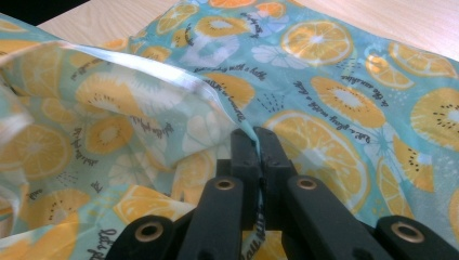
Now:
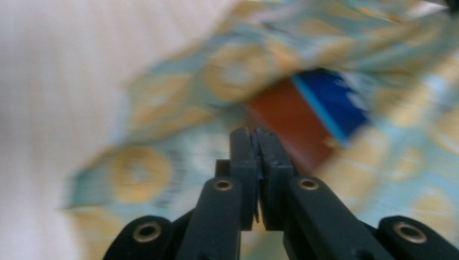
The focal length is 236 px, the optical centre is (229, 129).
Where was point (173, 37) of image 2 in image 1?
hidden
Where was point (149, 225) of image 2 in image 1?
on the gripper
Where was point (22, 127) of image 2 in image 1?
out of view
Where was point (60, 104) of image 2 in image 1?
out of view
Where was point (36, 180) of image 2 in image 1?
out of view
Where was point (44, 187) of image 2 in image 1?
out of view
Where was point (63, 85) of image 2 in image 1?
out of view
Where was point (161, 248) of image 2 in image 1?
on the gripper
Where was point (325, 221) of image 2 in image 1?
on the gripper
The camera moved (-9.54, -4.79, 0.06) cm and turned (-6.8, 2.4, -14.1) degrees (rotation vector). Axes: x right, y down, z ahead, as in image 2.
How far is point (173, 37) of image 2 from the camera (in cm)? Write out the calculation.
Same point in image 1: hidden, so can't triangulate
Estimated depth ≈ 27.2 cm
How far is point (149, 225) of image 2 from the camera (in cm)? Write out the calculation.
Same point in image 1: it moves with the camera, so can't triangulate
Estimated depth ≈ 5.7 cm
